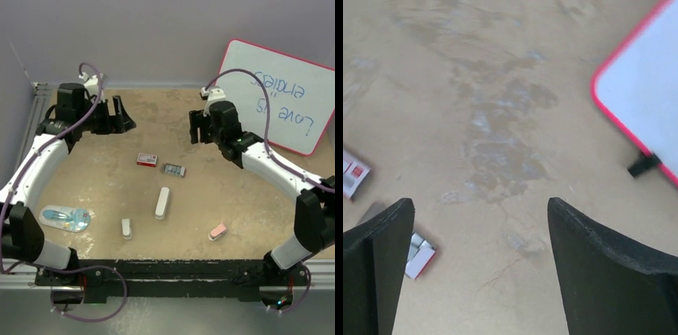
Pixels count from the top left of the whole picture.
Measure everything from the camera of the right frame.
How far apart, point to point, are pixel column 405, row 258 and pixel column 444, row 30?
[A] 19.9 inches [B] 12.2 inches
B
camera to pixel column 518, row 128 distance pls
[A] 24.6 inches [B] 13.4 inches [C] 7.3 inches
B
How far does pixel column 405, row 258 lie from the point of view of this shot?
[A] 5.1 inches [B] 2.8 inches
A
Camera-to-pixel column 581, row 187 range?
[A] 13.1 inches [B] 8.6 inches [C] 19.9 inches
A
